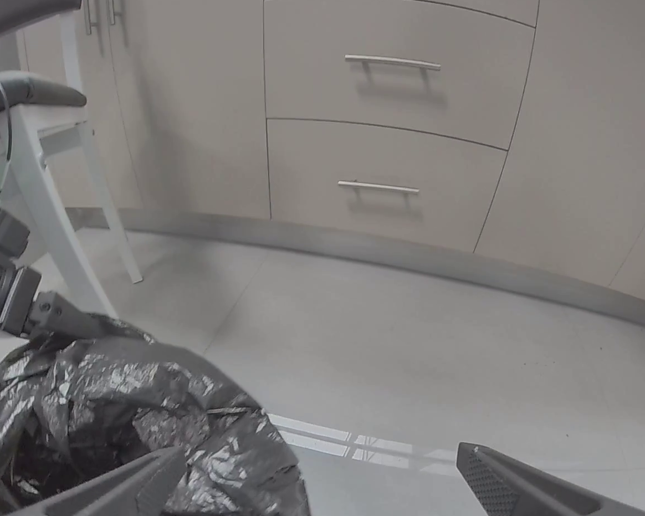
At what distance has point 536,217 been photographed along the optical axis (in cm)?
50.5

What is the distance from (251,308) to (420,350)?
0.34 m

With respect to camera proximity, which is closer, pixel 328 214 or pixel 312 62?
pixel 312 62

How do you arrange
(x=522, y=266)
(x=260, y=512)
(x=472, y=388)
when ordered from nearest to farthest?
(x=260, y=512)
(x=472, y=388)
(x=522, y=266)

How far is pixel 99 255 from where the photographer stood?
730 mm

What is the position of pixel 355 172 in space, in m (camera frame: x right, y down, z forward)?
(0.064, -0.168, 0.559)

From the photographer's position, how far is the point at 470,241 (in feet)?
1.88

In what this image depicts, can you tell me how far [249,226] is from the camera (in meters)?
0.76

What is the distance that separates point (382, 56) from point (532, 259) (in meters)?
0.50

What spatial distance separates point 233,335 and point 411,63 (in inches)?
22.00

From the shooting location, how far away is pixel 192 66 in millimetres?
500

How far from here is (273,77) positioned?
49.2 centimetres

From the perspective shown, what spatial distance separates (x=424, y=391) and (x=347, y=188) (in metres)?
0.41

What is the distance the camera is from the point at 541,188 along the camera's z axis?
18.70 inches

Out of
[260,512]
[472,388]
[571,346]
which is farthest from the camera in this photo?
[571,346]

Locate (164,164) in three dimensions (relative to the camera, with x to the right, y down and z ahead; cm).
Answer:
(-37.6, -23.7, 63.4)

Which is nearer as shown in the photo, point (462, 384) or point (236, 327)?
point (462, 384)

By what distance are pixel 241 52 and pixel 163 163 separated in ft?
1.05

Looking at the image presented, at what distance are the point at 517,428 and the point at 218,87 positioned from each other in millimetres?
813

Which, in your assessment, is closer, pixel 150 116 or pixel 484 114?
pixel 484 114

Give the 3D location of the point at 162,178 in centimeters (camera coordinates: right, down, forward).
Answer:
(-39.3, -20.8, 65.8)

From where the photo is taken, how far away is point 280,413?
382mm

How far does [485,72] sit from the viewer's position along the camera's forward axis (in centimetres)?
40.7
